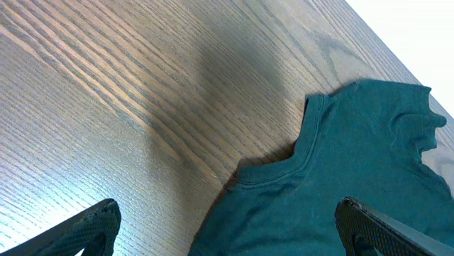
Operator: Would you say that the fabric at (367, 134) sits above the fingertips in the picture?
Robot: Yes.
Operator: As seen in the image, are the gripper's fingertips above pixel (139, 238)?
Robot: Yes.
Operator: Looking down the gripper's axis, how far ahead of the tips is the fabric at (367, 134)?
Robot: That'd be 22.9 centimetres.
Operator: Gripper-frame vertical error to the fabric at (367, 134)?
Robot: Move the gripper 8.4 centimetres down.
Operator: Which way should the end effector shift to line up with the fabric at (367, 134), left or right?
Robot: Right, judging by the image.
